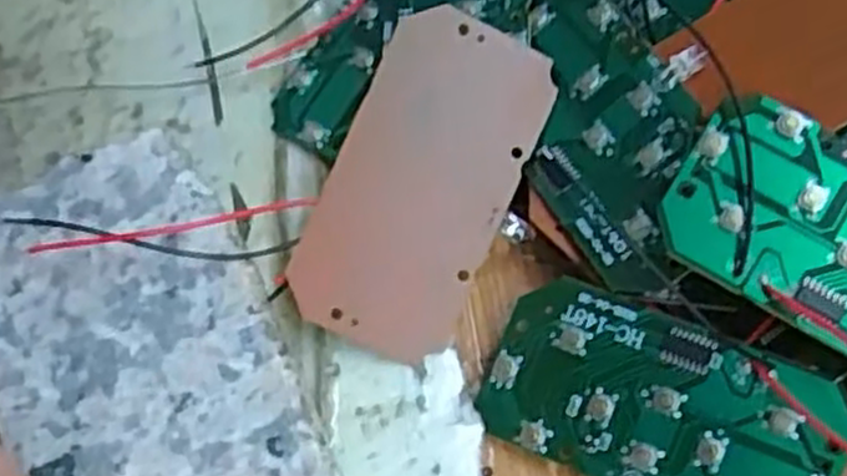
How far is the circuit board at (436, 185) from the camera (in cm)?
20.2
